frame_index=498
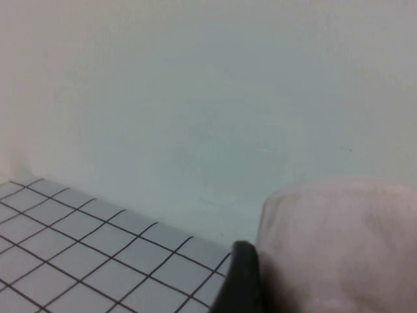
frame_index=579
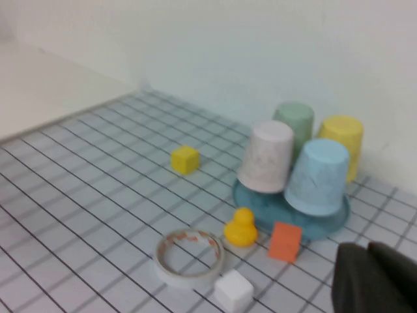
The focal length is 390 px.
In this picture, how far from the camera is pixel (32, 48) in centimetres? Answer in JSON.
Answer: {"result_cm": 109.3}
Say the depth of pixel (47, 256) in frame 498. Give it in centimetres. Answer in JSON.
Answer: {"result_cm": 37.6}
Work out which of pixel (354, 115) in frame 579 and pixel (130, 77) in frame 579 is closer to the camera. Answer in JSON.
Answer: {"result": "pixel (354, 115) in frame 579"}
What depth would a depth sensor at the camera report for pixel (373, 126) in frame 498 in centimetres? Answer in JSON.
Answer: {"result_cm": 26.5}
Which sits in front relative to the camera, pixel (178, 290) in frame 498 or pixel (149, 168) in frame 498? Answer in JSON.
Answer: {"result": "pixel (178, 290) in frame 498"}
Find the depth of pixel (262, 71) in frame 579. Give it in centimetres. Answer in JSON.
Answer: {"result_cm": 72.4}
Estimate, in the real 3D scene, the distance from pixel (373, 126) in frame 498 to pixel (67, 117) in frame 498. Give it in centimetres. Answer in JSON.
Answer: {"result_cm": 31.5}
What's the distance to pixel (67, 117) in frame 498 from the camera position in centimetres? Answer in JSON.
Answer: {"result_cm": 43.6}
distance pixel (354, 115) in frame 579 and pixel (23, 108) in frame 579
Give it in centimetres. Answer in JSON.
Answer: {"result_cm": 63.6}
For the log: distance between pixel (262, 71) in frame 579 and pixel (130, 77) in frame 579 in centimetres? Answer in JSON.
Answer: {"result_cm": 37.3}
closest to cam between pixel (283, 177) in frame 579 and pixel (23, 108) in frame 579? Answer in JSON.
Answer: {"result": "pixel (283, 177) in frame 579"}
